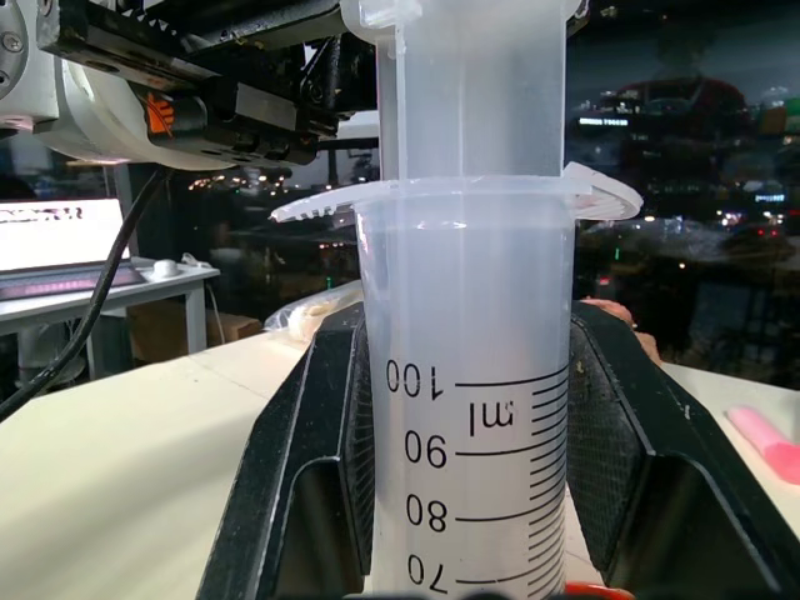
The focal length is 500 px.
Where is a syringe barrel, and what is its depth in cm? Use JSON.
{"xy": [468, 268], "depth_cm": 6.8}
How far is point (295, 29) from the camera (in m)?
0.100
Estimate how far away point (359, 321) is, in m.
0.083
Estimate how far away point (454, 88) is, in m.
0.069
